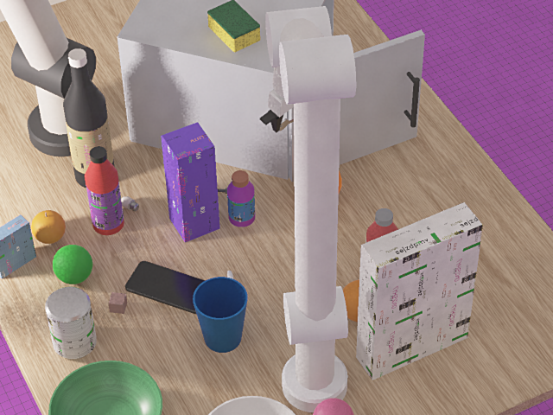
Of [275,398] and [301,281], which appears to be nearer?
[301,281]

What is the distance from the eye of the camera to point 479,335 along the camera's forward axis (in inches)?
100.00

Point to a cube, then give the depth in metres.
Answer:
(117,303), 2.564 metres

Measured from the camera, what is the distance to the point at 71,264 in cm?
257.6

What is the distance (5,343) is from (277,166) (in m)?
1.112

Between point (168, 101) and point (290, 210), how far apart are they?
0.300 m

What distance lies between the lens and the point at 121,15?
10.196ft

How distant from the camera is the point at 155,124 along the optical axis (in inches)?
110.22

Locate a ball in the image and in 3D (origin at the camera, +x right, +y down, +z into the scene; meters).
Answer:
(73, 264), at (-0.351, 0.098, 2.577)

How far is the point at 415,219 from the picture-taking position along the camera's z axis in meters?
2.718

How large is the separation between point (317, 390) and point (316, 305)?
8.68 inches

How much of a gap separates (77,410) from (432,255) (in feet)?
2.081

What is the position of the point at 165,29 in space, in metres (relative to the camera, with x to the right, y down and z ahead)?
(-0.199, -0.318, 2.679)

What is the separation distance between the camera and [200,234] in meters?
2.693

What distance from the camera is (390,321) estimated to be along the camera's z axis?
2.382 meters

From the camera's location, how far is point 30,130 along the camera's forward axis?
283.5 centimetres

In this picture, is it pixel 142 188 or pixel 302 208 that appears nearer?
pixel 302 208

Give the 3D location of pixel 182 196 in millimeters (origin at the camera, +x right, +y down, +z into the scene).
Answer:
(-163, -19, 2598)
